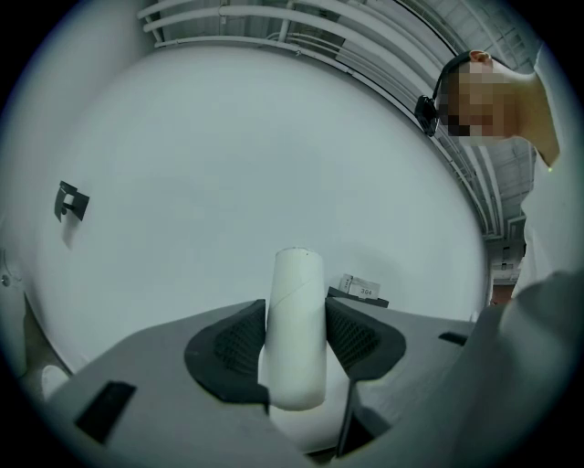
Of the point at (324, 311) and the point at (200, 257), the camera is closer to the point at (324, 311).
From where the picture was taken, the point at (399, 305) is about 0.46 m away.
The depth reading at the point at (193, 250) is 0.32 m.
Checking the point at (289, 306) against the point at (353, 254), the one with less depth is the point at (289, 306).
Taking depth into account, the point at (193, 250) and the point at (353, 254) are 0.48 m apart.
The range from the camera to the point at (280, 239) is 0.38 m.
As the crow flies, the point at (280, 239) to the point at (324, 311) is 0.29 m.
